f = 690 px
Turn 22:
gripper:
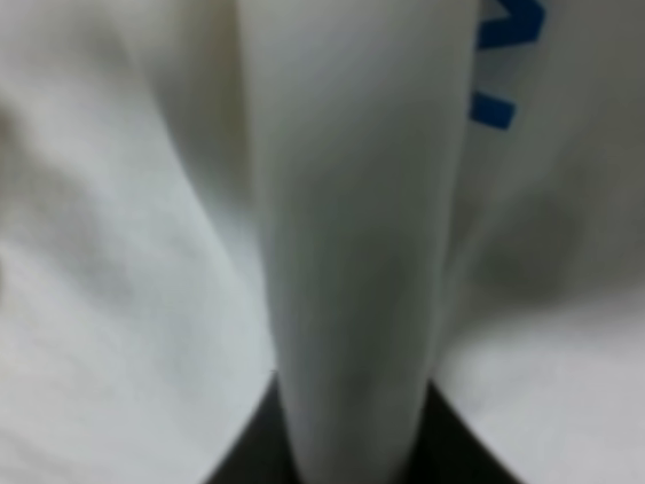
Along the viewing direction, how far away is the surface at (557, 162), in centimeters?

12.5 centimeters

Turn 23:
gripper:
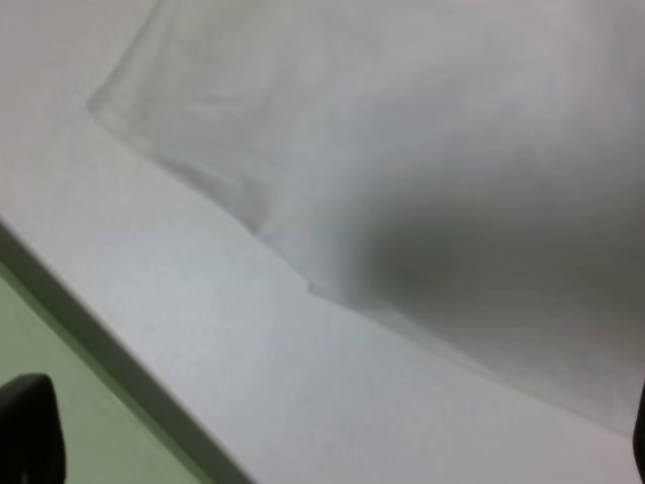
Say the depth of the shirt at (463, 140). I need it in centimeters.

25.2 centimeters

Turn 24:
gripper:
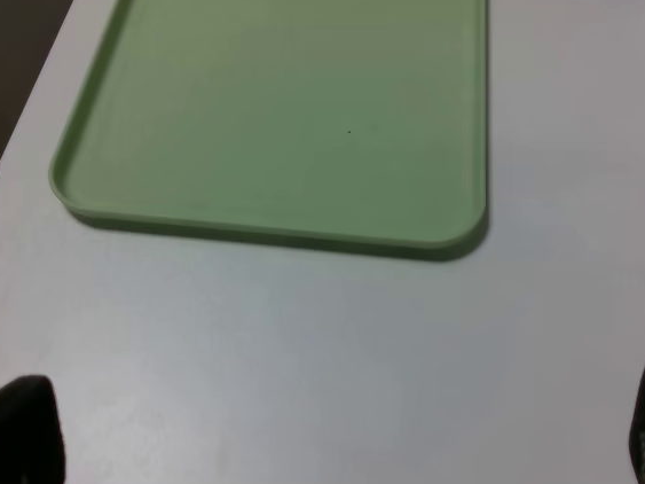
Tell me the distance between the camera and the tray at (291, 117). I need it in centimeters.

45.8 centimeters

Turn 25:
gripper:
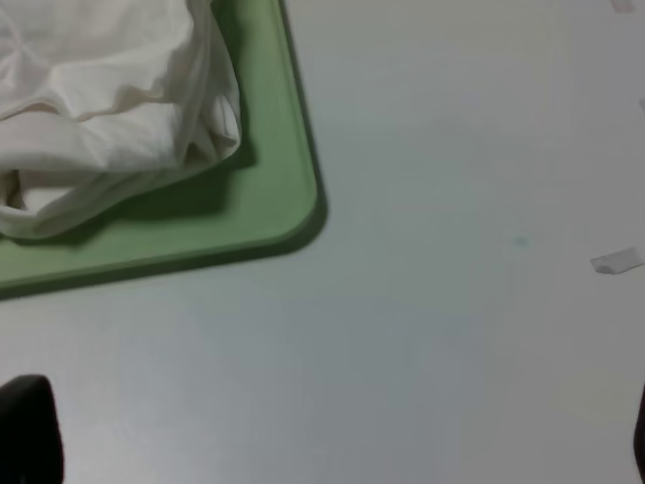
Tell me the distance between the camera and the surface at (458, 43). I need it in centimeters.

48.8 centimeters

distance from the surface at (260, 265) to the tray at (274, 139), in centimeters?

9.2 centimeters

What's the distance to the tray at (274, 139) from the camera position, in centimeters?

44.7 centimeters

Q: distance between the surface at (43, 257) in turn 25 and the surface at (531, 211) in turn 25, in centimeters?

28.8 centimeters

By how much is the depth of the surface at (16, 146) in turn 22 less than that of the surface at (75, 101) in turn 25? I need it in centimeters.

25.7 centimeters

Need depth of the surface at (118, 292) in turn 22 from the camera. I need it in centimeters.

16.0 centimeters

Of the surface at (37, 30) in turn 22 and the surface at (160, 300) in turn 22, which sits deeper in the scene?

the surface at (160, 300) in turn 22

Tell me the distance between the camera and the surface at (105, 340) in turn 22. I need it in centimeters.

16.9 centimeters

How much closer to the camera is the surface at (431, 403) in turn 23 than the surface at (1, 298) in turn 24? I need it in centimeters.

13.1 centimeters

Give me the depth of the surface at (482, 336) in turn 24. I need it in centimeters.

38.0 centimeters

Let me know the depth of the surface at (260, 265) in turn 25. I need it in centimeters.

40.2 centimeters

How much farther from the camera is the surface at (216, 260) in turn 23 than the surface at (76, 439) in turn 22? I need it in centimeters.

8.0 centimeters

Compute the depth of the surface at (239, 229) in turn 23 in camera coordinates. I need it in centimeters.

26.7 centimeters

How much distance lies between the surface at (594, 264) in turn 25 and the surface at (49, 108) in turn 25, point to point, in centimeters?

32.1 centimeters

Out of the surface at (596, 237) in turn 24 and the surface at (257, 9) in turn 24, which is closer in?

the surface at (596, 237) in turn 24

